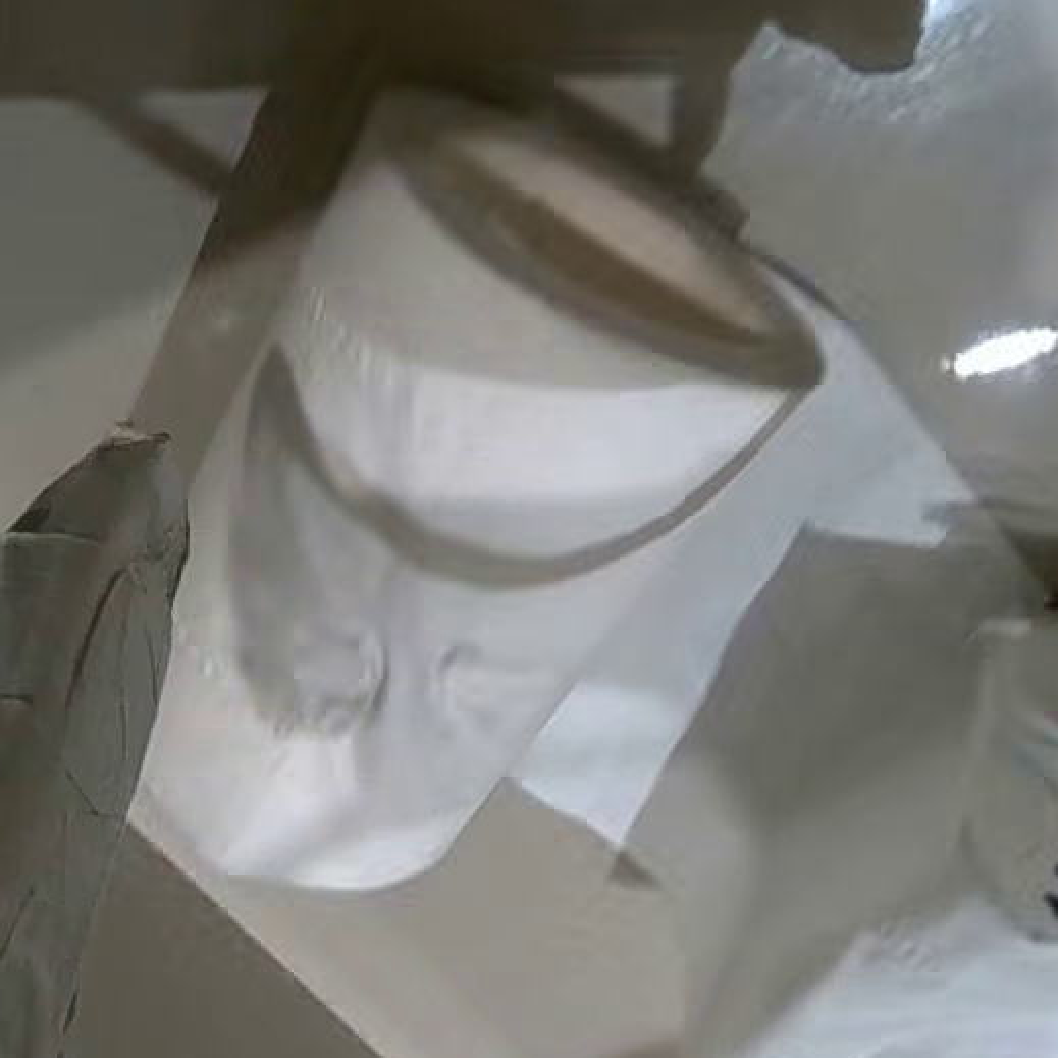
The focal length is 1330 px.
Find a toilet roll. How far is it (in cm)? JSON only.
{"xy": [531, 376], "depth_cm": 15.2}
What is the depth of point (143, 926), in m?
0.260
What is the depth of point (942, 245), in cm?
19.1
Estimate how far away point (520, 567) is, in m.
0.165
